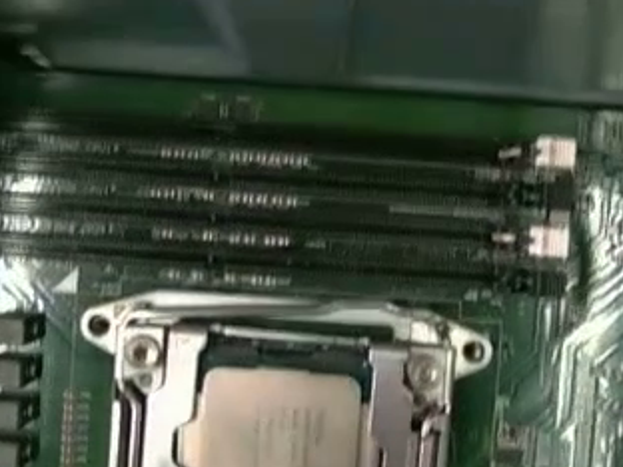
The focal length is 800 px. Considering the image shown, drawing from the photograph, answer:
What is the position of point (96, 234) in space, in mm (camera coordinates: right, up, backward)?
(-53, 0, -197)

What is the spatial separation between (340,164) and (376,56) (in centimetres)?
3.5

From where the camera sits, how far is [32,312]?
0.198 metres

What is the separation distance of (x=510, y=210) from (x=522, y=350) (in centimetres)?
3.6

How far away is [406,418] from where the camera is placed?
0.633 ft

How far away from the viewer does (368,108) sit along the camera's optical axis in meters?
0.197

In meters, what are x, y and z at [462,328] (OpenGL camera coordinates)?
(0.038, -0.024, -0.198)

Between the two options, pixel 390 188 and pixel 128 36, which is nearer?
pixel 128 36

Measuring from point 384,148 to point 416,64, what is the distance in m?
0.028

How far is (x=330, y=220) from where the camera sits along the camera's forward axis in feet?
0.646

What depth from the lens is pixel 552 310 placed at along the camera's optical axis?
199 mm

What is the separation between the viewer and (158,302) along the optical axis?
0.648 ft

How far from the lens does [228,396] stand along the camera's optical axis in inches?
7.54

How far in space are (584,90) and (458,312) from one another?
61 mm

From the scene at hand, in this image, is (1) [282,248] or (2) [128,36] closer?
(2) [128,36]

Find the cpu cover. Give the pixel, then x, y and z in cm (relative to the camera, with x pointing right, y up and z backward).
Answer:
(420, 412), at (2.7, -4.4, -19.5)

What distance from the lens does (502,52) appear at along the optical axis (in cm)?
15.7

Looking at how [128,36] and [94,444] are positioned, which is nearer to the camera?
[128,36]
